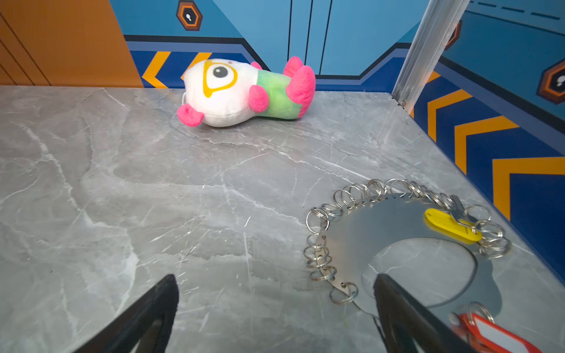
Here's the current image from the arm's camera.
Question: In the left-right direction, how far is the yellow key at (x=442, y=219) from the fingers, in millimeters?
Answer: right: 176

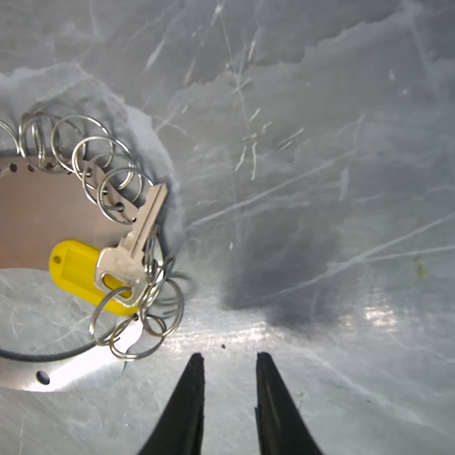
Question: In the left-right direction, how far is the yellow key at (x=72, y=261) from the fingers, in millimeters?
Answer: left: 71

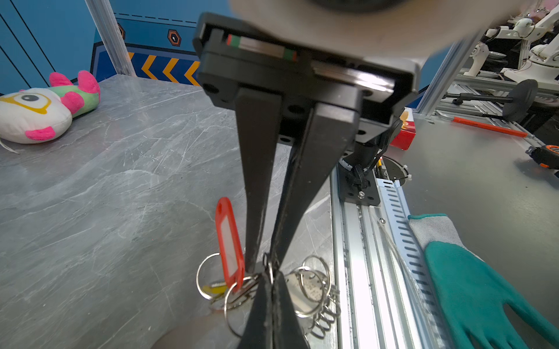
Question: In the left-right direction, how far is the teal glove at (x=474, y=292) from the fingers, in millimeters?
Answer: right: 251

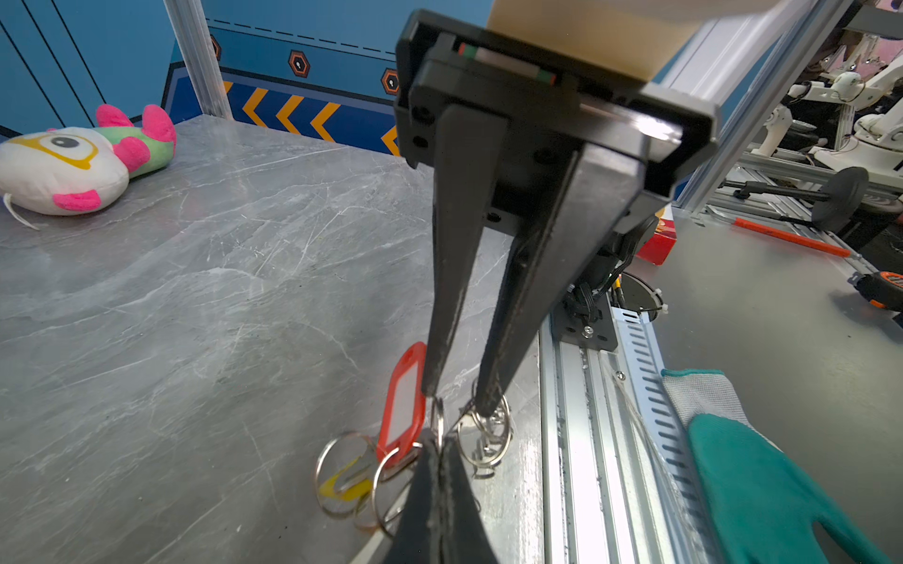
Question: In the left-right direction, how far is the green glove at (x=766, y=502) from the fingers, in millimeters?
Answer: right: 250

